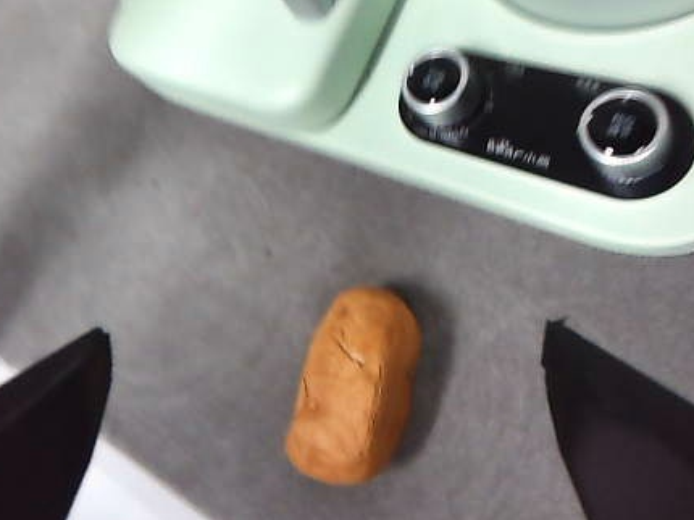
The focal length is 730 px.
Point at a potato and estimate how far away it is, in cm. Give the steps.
Pixel: (351, 412)
Opposite edges: (333, 484), (380, 289)
Apparent size = √((380 - 333)² + (484 - 289)²) = 201 px
Physical size ≈ 9.2 cm
Depth = focal length × physical size / apparent size = 730 × 9.2 / 201 = 33.4 cm
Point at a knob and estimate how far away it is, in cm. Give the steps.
Pixel: (627, 125)
Opposite edges: (607, 93), (648, 175)
Apparent size = √((648 - 607)² + (175 - 93)²) = 92 px
Physical size ≈ 3.6 cm
Depth = focal length × physical size / apparent size = 730 × 3.6 / 92 = 28.6 cm
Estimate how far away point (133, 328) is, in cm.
46.7
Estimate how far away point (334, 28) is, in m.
0.357
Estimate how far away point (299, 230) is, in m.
0.433
